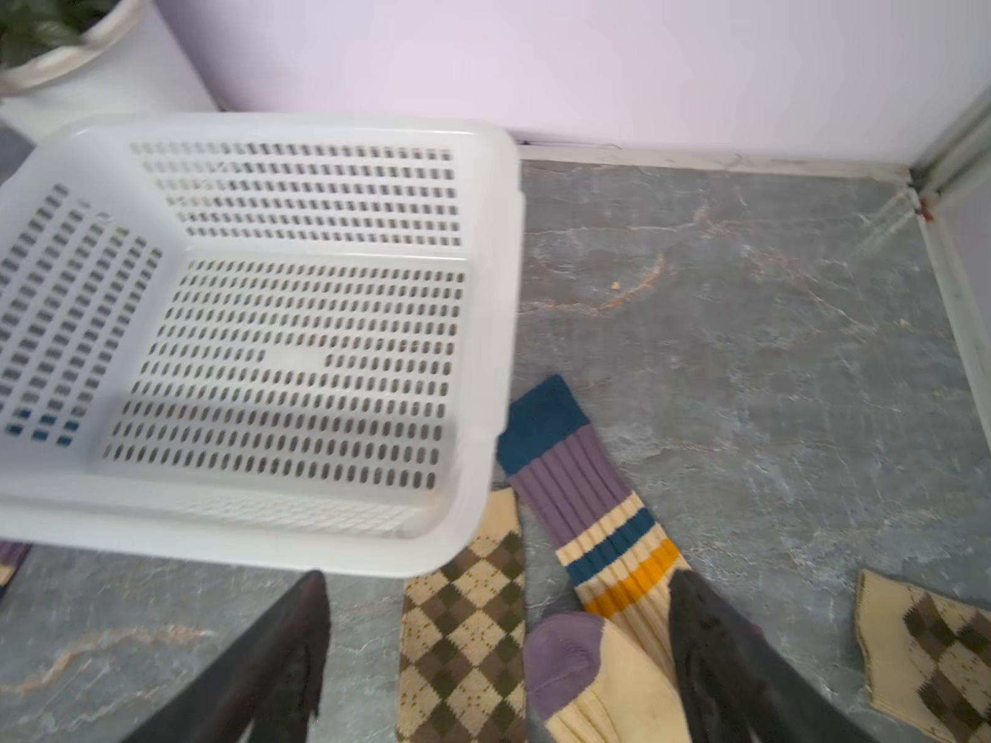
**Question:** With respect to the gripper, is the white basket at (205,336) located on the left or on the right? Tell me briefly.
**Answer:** Left!

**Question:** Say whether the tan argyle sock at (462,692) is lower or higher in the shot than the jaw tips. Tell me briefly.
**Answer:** In the shot, the tan argyle sock at (462,692) appears lower than the jaw tips.

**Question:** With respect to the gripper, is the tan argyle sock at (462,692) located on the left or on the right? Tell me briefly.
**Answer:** Left!

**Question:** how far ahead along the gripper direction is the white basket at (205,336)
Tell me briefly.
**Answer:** 26.0 centimeters from the fingertips.

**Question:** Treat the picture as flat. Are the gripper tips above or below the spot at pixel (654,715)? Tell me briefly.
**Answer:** In the picture, the gripper tips are above the spot at pixel (654,715).

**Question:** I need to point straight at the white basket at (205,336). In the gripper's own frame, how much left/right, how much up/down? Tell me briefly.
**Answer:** It's 24.9 centimeters to the left and 5.2 centimeters down.

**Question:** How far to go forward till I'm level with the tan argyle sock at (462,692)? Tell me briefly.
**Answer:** It's 7.2 centimeters.

